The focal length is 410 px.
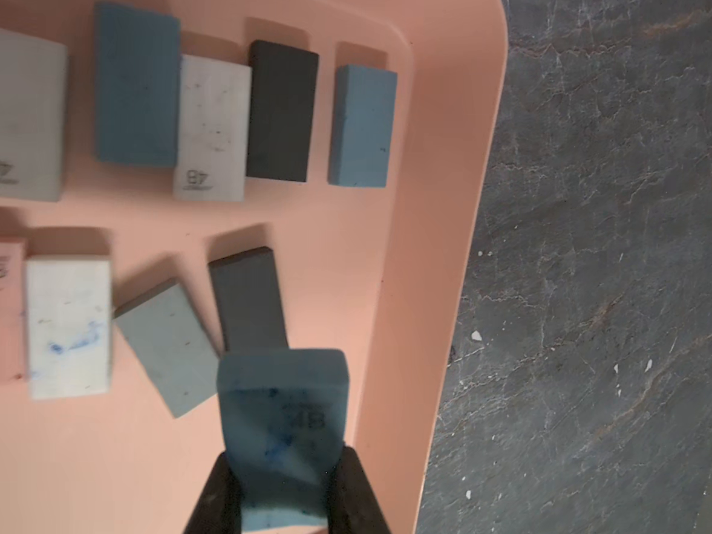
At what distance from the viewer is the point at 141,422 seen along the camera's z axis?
0.15 meters

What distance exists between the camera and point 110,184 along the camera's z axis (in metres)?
0.12

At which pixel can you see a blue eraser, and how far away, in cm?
(282,403), 7.6 cm

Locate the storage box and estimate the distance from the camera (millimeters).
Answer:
[84,498], 141 millimeters

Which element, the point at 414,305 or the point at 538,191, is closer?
the point at 414,305

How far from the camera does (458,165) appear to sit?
0.16m

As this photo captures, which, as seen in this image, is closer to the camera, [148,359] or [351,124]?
[148,359]

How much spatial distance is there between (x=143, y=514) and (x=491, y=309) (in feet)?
0.65

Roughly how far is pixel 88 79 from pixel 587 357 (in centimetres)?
33.1

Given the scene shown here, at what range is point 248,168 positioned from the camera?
13.9 centimetres

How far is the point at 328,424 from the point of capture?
0.08 meters

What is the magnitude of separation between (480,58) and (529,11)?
0.08 metres

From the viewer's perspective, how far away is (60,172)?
10.7cm

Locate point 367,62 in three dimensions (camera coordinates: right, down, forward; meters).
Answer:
(0.003, -0.076, 0.161)

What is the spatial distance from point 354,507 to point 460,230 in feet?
0.36

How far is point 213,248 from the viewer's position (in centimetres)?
14.5

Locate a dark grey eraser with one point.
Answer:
(248,296)

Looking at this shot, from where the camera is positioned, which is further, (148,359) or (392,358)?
(392,358)

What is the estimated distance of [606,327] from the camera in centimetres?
31.9

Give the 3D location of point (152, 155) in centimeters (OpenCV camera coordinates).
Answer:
(-6.5, -3.3, 11.9)
